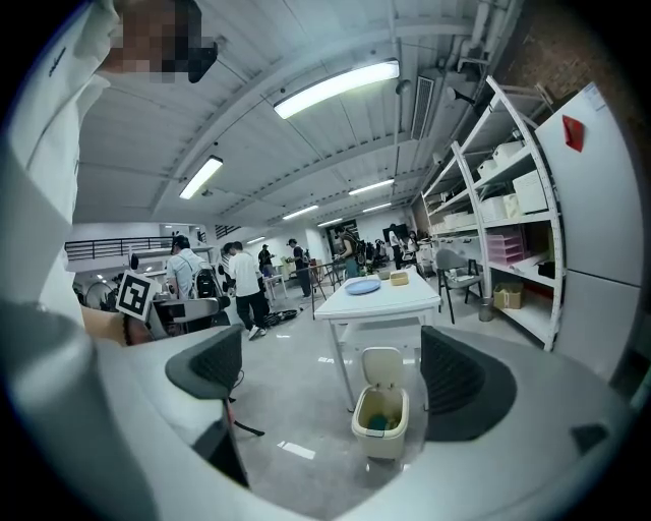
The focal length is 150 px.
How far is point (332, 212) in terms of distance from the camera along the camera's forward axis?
15.325 ft

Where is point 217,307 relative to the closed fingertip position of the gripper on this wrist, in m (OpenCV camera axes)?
(-0.153, 0.023, 0.082)

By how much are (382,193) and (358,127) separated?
2.623 m

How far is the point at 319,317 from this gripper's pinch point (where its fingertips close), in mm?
721

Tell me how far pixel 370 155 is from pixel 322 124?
57.82 inches

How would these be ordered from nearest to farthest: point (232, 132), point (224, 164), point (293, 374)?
point (293, 374)
point (232, 132)
point (224, 164)

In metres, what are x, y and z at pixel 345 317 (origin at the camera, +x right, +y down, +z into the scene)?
(0.088, 0.315, 0.734)

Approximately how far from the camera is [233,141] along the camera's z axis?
5.731 ft

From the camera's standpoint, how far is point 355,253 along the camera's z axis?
2.637 m

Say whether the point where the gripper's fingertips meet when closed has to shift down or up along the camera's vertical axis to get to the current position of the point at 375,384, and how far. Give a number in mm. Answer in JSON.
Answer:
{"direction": "down", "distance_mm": 586}

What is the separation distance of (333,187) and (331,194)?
0.520 metres

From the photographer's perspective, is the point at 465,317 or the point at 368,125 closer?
the point at 465,317

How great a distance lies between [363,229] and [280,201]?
8.928 ft

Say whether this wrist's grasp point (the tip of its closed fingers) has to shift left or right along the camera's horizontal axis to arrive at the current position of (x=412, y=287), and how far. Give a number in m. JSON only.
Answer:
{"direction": "right", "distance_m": 0.492}

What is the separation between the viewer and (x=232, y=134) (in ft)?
5.272

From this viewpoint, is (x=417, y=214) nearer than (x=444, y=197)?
No

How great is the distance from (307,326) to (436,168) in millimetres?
4562

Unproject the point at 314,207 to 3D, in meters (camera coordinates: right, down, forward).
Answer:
(-0.378, -1.408, 4.402)

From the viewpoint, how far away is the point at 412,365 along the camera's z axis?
1.060 m

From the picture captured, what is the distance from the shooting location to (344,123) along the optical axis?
76.25 inches

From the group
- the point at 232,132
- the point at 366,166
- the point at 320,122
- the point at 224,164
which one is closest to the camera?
the point at 232,132

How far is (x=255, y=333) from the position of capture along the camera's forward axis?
2.277 metres

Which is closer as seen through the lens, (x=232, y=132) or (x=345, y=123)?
(x=232, y=132)

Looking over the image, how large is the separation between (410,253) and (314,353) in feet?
14.103

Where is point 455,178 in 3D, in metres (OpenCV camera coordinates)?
(2.182, -1.309, 2.031)

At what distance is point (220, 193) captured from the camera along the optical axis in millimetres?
3036

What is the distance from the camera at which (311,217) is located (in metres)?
4.765
